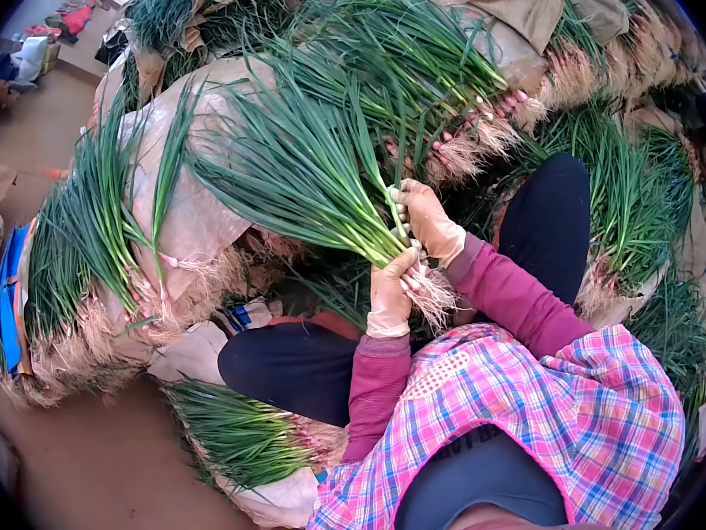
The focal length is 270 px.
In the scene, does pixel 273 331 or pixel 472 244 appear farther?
pixel 273 331

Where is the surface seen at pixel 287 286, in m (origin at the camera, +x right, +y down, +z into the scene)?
(-0.177, 0.058, 0.727)

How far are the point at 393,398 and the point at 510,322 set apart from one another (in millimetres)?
212

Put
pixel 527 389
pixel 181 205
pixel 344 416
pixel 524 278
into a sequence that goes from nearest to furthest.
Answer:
pixel 527 389 → pixel 524 278 → pixel 344 416 → pixel 181 205

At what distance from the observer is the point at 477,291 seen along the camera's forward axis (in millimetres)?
374

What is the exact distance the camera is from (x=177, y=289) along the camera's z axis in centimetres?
43.3

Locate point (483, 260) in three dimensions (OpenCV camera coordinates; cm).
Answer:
(18.8, -0.6, 35.8)

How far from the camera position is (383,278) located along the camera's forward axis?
39.0 centimetres

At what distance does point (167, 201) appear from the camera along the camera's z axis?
450 mm

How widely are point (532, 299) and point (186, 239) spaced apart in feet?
1.998

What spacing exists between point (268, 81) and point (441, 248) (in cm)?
50.4

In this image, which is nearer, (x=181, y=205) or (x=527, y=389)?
(x=527, y=389)

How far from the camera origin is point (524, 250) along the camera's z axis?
0.421 metres

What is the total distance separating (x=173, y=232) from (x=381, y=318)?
16.85 inches

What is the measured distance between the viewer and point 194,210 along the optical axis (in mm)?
479

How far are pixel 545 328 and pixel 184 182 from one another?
700 mm

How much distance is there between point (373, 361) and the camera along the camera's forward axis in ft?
1.246

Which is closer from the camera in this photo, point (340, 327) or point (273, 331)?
point (273, 331)

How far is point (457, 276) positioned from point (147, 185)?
2.045ft

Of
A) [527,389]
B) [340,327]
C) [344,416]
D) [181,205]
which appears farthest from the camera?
[340,327]

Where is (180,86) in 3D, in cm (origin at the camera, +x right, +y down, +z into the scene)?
(-45.5, -46.7, 49.0)

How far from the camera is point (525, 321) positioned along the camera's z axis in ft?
1.088

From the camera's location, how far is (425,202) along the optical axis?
1.284 feet
